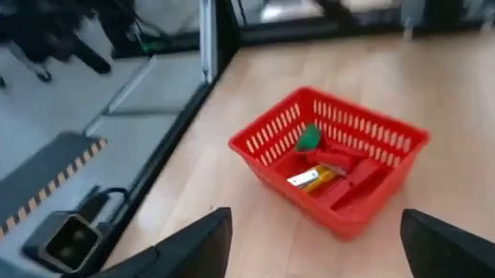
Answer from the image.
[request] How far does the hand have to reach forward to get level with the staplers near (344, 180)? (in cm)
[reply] 18.8 cm from the fingertips.
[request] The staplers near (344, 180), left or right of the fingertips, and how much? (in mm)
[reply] 42 mm right, more or less.
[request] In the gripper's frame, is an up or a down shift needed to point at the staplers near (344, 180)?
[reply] The gripper should go down.
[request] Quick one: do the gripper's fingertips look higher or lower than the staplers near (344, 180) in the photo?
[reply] In the photo, the gripper's fingertips appear lower than the staplers near (344, 180).
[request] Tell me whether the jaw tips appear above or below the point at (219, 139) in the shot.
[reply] In the shot, the jaw tips are below the point at (219, 139).
